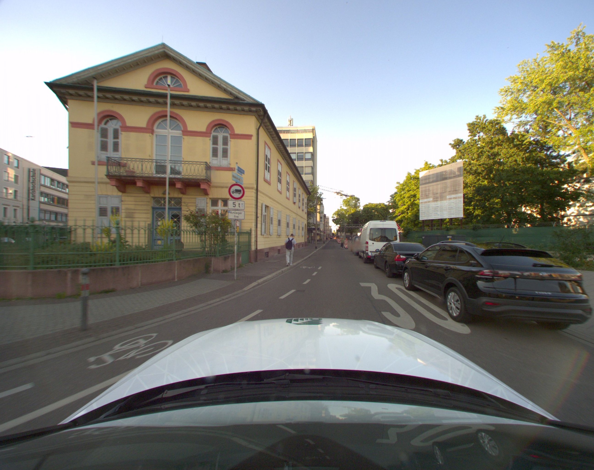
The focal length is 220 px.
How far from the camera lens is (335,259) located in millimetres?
15570

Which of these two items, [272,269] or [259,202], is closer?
[272,269]

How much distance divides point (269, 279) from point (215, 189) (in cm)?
707

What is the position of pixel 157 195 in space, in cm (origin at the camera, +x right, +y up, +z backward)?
(-785, 208, -1214)

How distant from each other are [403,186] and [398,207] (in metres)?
6.62

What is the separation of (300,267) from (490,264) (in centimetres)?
880

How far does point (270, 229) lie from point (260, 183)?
350 centimetres

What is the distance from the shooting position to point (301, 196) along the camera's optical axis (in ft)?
104

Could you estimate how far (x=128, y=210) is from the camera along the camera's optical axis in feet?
39.1

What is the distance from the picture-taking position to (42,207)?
154ft

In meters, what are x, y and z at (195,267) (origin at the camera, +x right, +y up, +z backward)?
(-3.98, -1.23, -8.33)

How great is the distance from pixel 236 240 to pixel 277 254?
740cm

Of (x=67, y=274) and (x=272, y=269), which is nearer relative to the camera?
(x=67, y=274)

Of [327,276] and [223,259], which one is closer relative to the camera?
[327,276]

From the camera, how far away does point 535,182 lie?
23.3 meters

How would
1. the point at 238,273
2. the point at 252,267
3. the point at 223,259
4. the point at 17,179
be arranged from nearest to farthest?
the point at 238,273 < the point at 223,259 < the point at 252,267 < the point at 17,179

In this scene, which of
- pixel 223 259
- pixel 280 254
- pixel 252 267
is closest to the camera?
pixel 223 259

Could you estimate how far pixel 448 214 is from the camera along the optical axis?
25045mm

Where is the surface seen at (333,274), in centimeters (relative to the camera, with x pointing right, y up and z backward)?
(132, -166, -915)

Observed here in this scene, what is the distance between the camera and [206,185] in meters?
12.1

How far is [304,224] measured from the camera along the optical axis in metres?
34.8

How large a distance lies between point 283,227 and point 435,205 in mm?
18679

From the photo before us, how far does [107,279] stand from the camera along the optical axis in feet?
18.9
